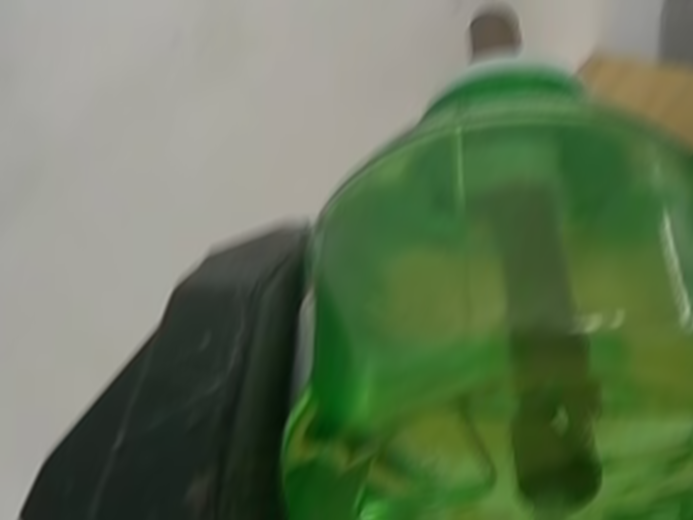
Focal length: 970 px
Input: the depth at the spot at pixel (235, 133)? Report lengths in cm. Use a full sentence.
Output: Seen from the camera, the spot at pixel (235, 133) lies at a depth of 31.9 cm.
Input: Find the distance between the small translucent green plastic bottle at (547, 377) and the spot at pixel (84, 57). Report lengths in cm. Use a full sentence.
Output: Taking depth into account, the small translucent green plastic bottle at (547, 377) and the spot at pixel (84, 57) are 21.6 cm apart.
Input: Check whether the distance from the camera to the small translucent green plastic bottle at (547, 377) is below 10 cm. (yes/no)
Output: yes
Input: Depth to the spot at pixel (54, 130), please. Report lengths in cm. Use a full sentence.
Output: The distance between the lens and the spot at pixel (54, 130) is 25.6 cm.
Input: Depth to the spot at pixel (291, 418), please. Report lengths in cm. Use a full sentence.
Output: From the lens, the spot at pixel (291, 418) is about 7.6 cm away.
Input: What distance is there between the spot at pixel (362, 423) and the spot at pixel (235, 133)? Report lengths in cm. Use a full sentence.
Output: Taking depth into account, the spot at pixel (362, 423) and the spot at pixel (235, 133) are 25.6 cm apart.
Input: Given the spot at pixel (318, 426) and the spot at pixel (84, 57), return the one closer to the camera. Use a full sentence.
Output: From the camera's viewpoint, the closer of the spot at pixel (318, 426) and the spot at pixel (84, 57) is the spot at pixel (318, 426).
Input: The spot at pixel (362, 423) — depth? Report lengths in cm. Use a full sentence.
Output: The range from the camera to the spot at pixel (362, 423) is 7.0 cm.
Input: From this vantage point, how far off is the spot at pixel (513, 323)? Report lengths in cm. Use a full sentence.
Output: The distance from the camera to the spot at pixel (513, 323) comes out to 6.8 cm.
